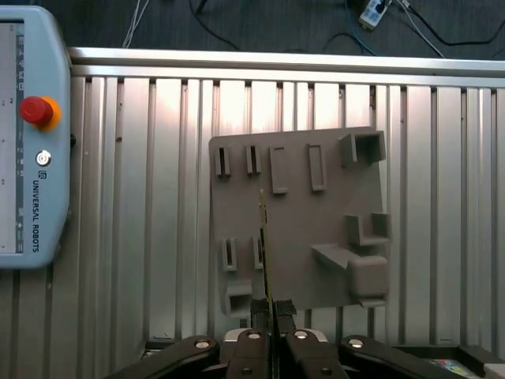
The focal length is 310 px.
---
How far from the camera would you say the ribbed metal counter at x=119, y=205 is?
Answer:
about 15.0 in
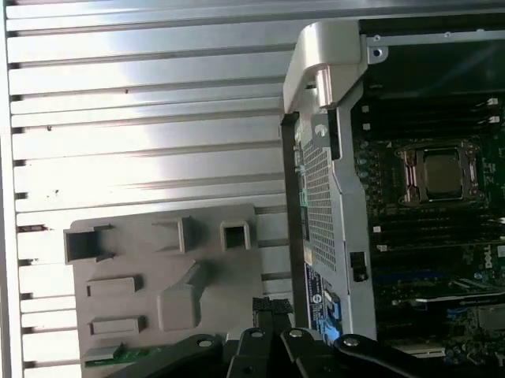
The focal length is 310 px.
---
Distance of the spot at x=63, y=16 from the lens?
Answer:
about 14.9 in
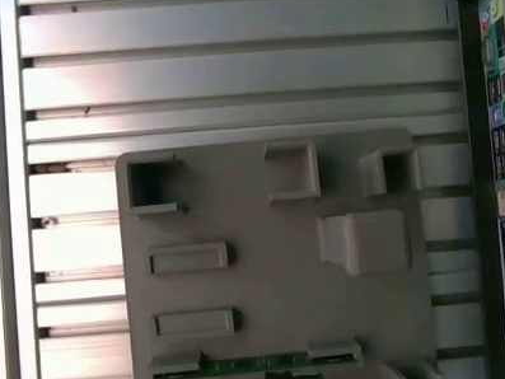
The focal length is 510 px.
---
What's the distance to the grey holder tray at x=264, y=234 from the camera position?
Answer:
about 14.2 in
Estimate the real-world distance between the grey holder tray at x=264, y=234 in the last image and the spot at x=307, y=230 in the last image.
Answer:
about 1.2 in
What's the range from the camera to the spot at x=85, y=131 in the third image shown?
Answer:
about 14.7 in
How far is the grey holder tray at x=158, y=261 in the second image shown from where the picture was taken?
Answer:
about 14.3 in
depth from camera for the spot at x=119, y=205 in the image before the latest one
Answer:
about 14.7 in
